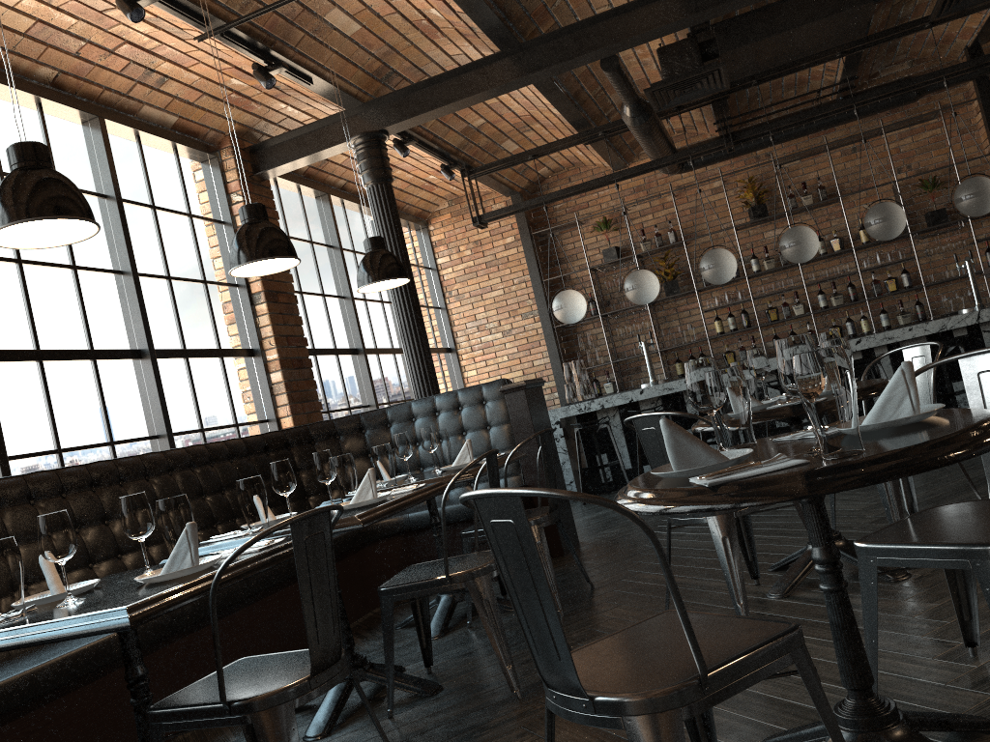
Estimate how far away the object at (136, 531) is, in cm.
251.6
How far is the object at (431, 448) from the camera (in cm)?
460.7
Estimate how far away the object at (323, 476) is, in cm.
355.2
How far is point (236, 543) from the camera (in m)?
2.584
